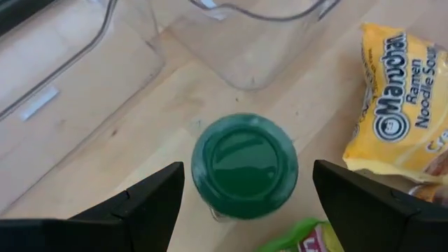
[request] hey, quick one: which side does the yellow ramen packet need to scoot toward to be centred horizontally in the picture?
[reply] Left.
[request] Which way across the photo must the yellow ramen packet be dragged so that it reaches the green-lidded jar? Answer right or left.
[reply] Left.
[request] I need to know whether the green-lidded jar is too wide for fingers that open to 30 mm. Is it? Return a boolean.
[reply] True
